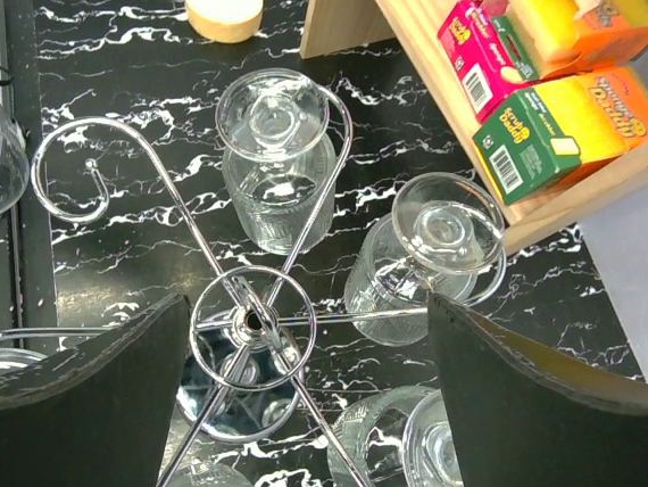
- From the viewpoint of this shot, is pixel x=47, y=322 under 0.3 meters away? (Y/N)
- N.
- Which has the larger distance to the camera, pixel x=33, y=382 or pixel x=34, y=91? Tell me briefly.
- Pixel x=34, y=91, I'd say.
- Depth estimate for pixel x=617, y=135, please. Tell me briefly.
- Estimated at 0.345 meters.
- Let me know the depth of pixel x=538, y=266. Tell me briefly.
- 0.625 meters or so.
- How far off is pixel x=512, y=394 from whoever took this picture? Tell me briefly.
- It's roughly 0.088 meters from the lens.
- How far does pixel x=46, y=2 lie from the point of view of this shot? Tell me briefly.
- It's about 0.608 meters away.
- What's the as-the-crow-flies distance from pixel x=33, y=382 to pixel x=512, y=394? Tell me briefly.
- Just about 0.089 meters.
